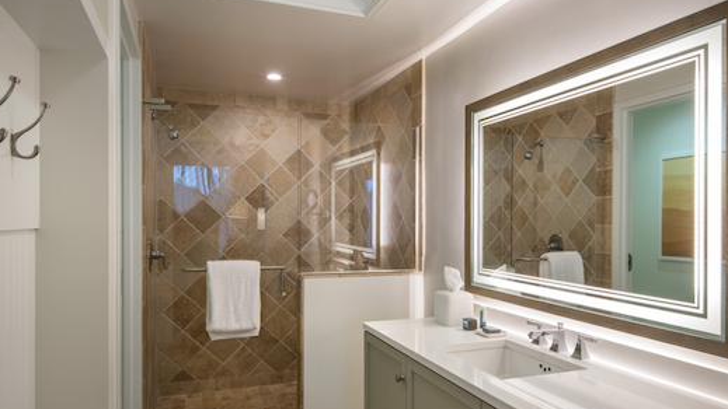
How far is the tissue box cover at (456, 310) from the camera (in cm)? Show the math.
Opposite edges: (433, 308), (473, 308)
Real size: about 18.4 cm
Size in the image = 473 - 433 = 40 px
Focal length: about 530 px
Distance = focal length * real size / size in the image = 530 * 18.4 / 40 = 243.8 cm
